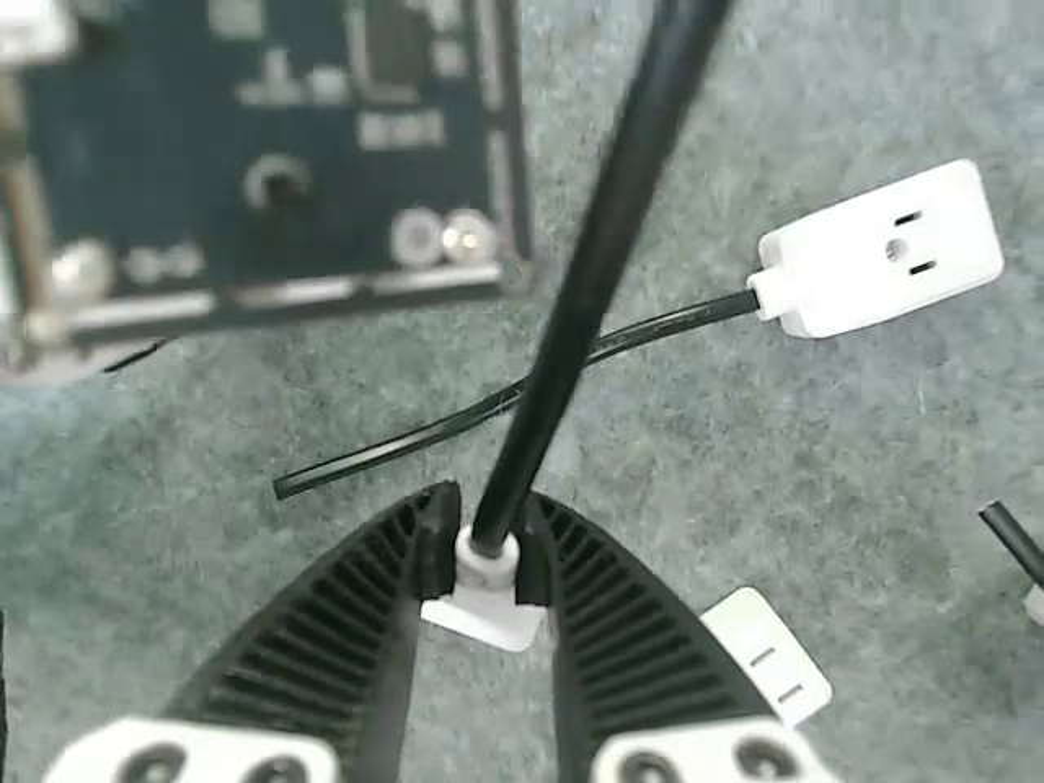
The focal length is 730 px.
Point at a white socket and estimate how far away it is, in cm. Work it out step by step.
Position in the image: (881, 250)
Edges: (757, 301), (991, 214)
Apparent span = sqrt((991 - 757)^2 + (301 - 214)^2) = 250 px
Physical span: about 5.7 cm
Depth = focal length * physical span / apparent span = 730 * 5.7 / 250 = 16.6 cm
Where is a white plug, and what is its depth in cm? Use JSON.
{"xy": [486, 617], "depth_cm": 12.5}
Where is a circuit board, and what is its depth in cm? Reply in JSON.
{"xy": [278, 147], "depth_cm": 5.4}
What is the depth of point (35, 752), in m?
0.199
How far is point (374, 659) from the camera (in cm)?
8.9
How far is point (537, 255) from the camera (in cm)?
19.0
